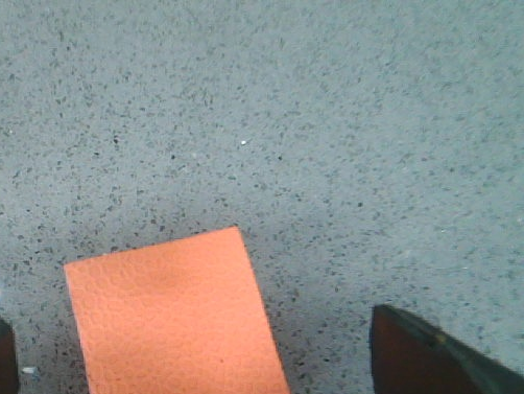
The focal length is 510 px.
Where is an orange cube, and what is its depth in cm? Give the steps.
Position in the image: (183, 363)
Edges: (86, 363), (266, 317)
Apparent span = √((266 - 86)² + (363 - 317)²) = 186 px
Physical span ≈ 5.8 cm
Depth = focal length · physical span / apparent span = 510 · 5.8 / 186 = 15.9 cm
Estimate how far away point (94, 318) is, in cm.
15.7
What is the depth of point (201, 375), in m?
0.15
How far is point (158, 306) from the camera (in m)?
0.16
